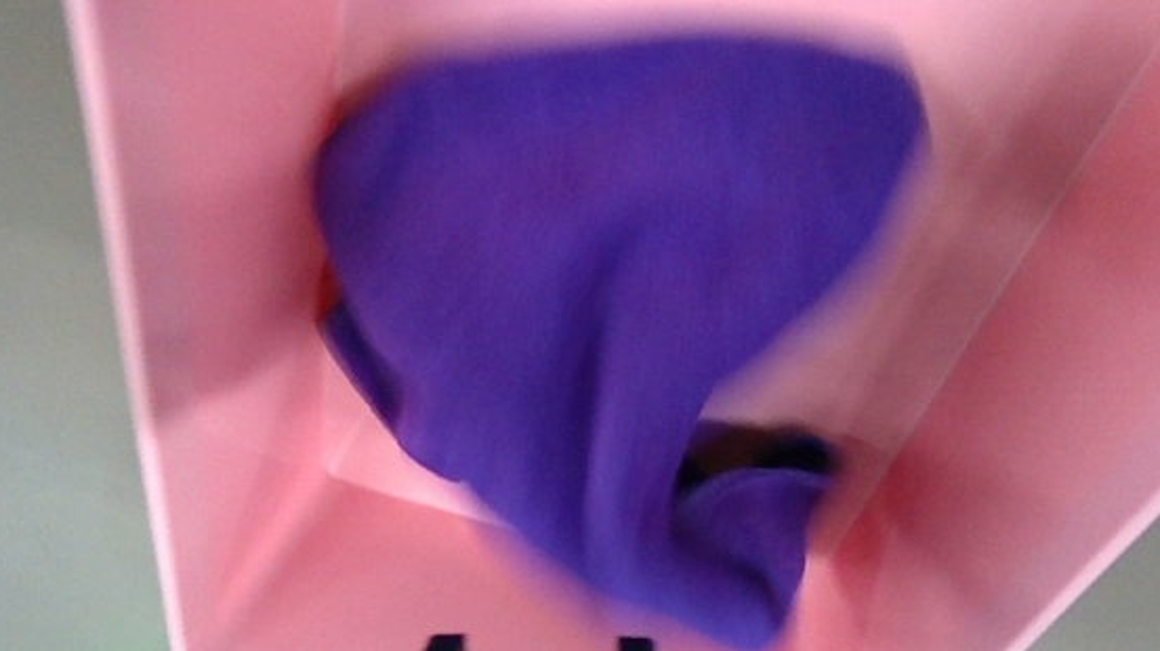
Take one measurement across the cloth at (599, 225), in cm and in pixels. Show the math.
Actual span ≈ 16.9 cm
Edge pixels: (521, 532), (647, 39)
Span in the image = √((647 − 521)² + (532 − 39)²) = 509 px
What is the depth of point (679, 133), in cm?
22.6
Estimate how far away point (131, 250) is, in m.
0.180
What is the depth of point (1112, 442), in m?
0.195
